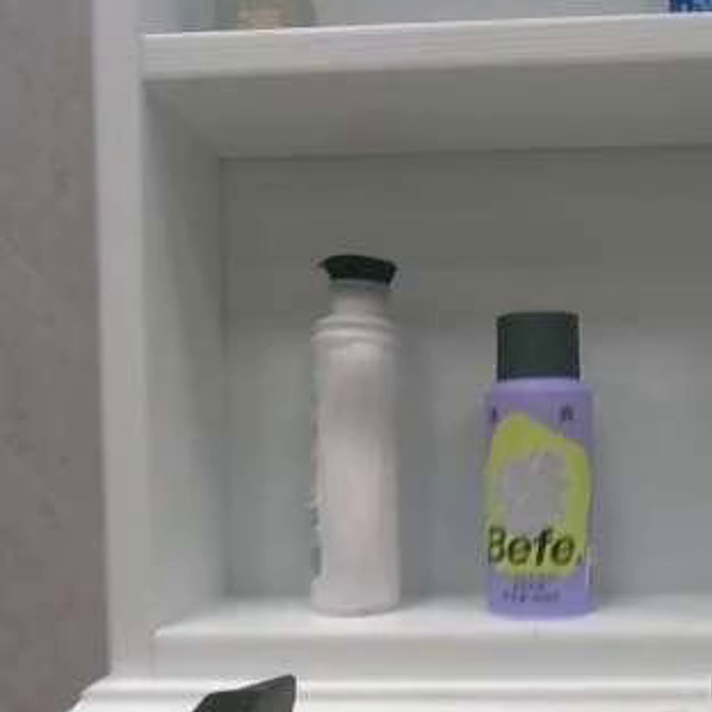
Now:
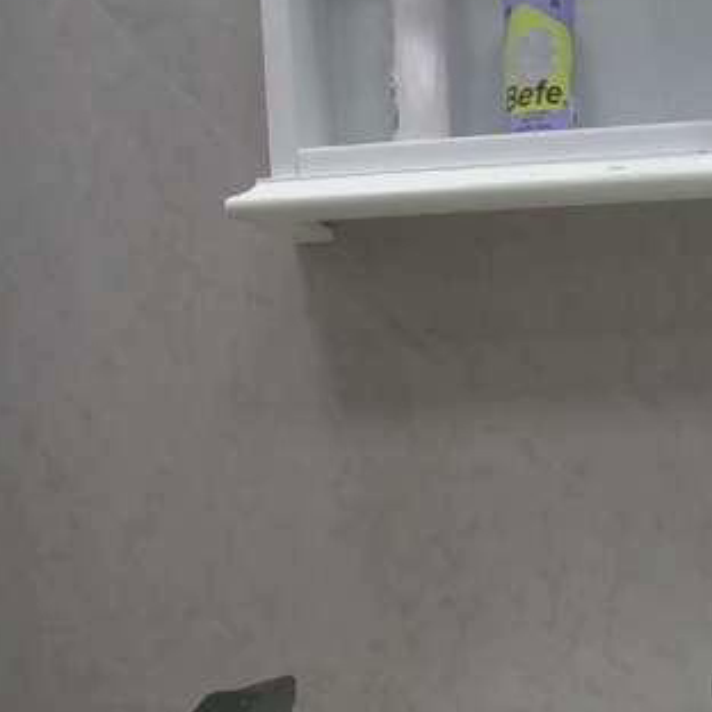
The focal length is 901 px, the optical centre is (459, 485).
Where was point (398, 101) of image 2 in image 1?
[321, 532]
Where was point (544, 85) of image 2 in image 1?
[548, 536]
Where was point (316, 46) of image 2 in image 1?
[199, 430]
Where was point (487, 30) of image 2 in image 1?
[456, 399]
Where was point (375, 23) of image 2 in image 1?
[293, 378]
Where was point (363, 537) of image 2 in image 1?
out of view
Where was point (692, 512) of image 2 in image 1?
out of view
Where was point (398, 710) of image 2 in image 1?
out of view
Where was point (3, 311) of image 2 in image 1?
out of view
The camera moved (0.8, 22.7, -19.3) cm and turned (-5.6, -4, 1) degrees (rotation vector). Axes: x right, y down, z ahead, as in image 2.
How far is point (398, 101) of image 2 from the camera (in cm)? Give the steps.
Same point in image 1: (321, 532)
Lens distortion: small
With the camera's turn undone = (321, 532) rotated by (5.6, 4, -1) degrees = (385, 446)
Shift in y = 446 - 101 = 345 px
Pixels from centre = 446 - 485 = -39 px
Depth = (focal length · move down - pixels from centre · move ahead) / shift = (901 · 22.7 - (-39) · (-19.3)) / 345 = (20452.7 - 752.7) / 345 = 19700 / 345 = 57.1 cm
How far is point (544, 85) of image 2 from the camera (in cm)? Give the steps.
Same point in image 1: (548, 536)
Lens distortion: small
With the camera's turn undone = (548, 536) rotated by (5.6, 4, -1) degrees = (612, 446)
Shift in y = 446 - 85 = 361 px
Pixels from centre = 446 - 485 = -39 px
Depth = (focal length · move down - pixels from centre · move ahead) / shift = (901 · 22.7 - (-39) · (-19.3)) / 361 = (20452.7 - 752.7) / 361 = 19700 / 361 = 54.6 cm
